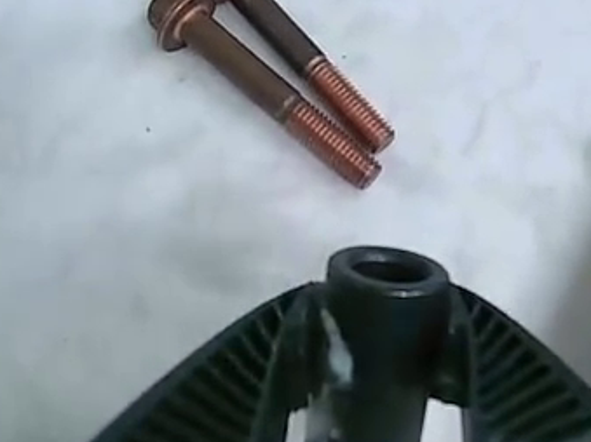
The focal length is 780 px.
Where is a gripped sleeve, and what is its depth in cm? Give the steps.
Location: (377, 416)
Edges: (321, 367), (437, 382)
Size in pixels = sqrt((437 - 321)**2 + (382 - 367)**2) = 117 px
Real size ~ 1.9 cm
Distance = focal length * real size / size in pixels = 780 * 1.9 / 117 = 12.7 cm
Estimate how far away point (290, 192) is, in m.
0.211
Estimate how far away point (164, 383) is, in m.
0.104
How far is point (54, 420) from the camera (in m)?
0.169
